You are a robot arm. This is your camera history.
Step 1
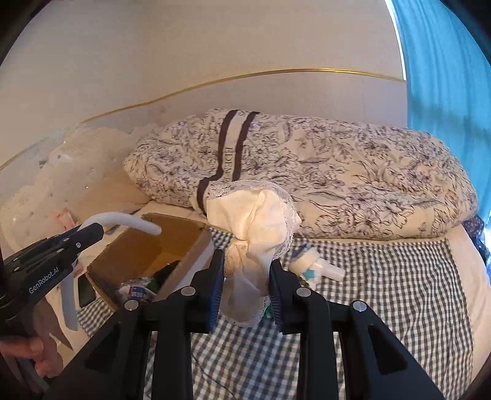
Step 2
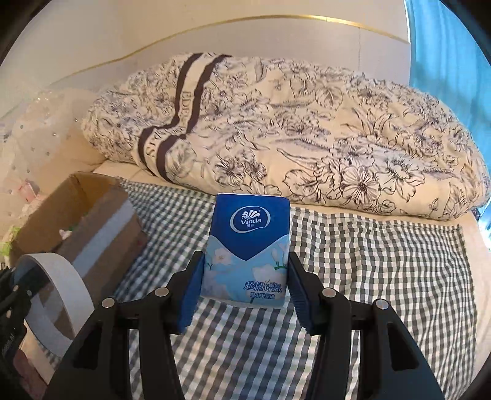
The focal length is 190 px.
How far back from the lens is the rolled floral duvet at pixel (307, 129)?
42.1 cm

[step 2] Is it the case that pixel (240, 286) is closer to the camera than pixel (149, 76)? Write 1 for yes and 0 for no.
1

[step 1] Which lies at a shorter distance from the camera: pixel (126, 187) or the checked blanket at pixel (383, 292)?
The checked blanket at pixel (383, 292)

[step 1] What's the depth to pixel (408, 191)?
45.6 cm

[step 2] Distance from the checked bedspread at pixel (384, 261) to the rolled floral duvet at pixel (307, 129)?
34.1 cm

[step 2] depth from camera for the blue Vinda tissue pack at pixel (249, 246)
9.8 cm

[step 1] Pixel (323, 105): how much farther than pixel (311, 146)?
27.5 cm

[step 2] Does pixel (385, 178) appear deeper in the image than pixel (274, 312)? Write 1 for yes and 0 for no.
1

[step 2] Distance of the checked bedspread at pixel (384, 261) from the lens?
24.4 cm

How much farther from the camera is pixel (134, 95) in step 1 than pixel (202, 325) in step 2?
99.9 cm

